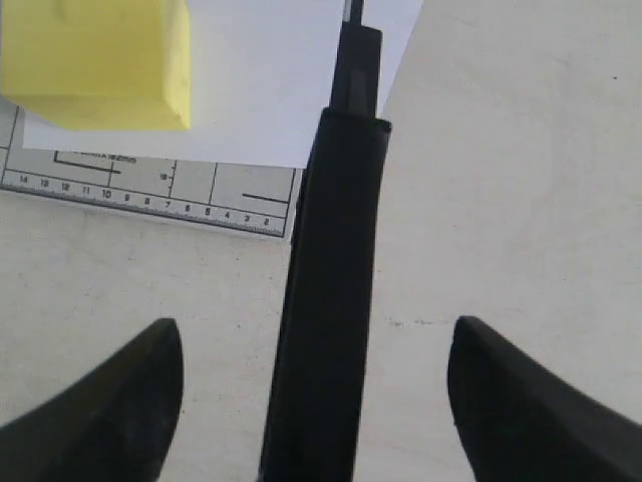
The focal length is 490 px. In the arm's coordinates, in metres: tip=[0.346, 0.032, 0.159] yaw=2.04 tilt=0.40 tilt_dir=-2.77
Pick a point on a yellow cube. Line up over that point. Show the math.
Yellow cube: pixel (90, 64)
Going straight down, the gripper lands at: (300, 286)
Gap right in the image ≈ -0.084 m
Gap up in the image ≈ 0.092 m
Image right, in the arm's axes = (cos(yaw), sin(yaw)) = (cos(2.04), sin(2.04)) = (-0.452, 0.892)
Image up, in the arm's axes = (-sin(yaw), cos(yaw)) = (-0.892, -0.452)
Move = gap right × image right + gap up × image up = -0.084 × (-0.452, 0.892) + 0.092 × (-0.892, -0.452) = (-0.044, -0.117) m
Target = tip + move = (0.346, 0.032) + (-0.044, -0.117) = (0.302, -0.085) m
Length of the move = √((-0.044)² + (-0.117)²) = 0.125 m
Lined up before the move (within 0.02 m)? 0.125 ≥ 0.02, so no
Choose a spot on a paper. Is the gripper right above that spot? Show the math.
Paper: pixel (264, 55)
Going straight down, the gripper lands at: (300, 286)
Gap right in the image ≈ -0.022 m
Gap up in the image ≈ 0.121 m
Image right, in the arm's axes = (cos(yaw), sin(yaw)) = (cos(2.04), sin(2.04)) = (-0.452, 0.892)
Image up, in the arm's axes = (-sin(yaw), cos(yaw)) = (-0.892, -0.452)
Move = gap right × image right + gap up × image up = -0.022 × (-0.452, 0.892) + 0.121 × (-0.892, -0.452) = (-0.098, -0.074) m
Target = tip + move = (0.346, 0.032) + (-0.098, -0.074) = (0.248, -0.042) m
Length of the move = √((-0.098)² + (-0.074)²) = 0.123 m
Lined up (within 0.02 m)? 0.123 ≥ 0.02, so no
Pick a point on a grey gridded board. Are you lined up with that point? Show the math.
Grey gridded board: pixel (228, 198)
Going straight down, the gripper lands at: (300, 286)
Gap right in the image ≈ -0.039 m
Gap up in the image ≈ 0.048 m
Image right, in the arm's axes = (cos(yaw), sin(yaw)) = (cos(2.04), sin(2.04)) = (-0.452, 0.892)
Image up, in the arm's axes = (-sin(yaw), cos(yaw)) = (-0.892, -0.452)
Move = gap right × image right + gap up × image up = -0.039 × (-0.452, 0.892) + 0.048 × (-0.892, -0.452) = (-0.025, -0.056) m
Target = tip + move = (0.346, 0.032) + (-0.025, -0.056) = (0.321, -0.024) m
Length of the move = √((-0.025)² + (-0.056)²) = 0.061 m
Lined up (within 0.02 m)? 0.061 ≥ 0.02, so no
